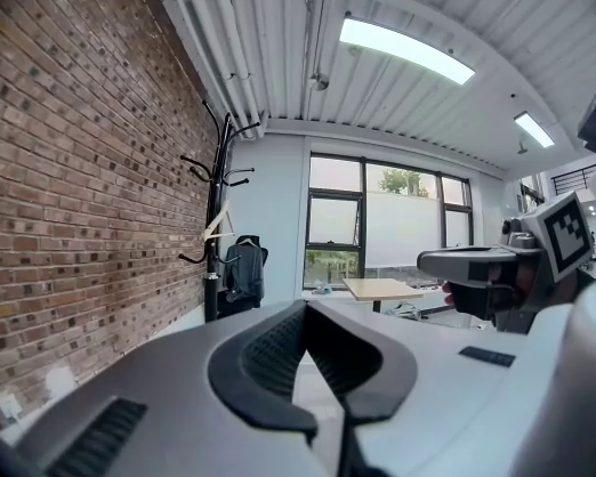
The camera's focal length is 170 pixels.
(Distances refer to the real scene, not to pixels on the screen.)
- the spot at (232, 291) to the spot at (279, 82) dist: 2.6 m.
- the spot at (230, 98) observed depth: 1.4 m.
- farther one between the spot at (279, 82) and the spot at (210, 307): The spot at (279, 82).
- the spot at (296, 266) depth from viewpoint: 2.3 m.
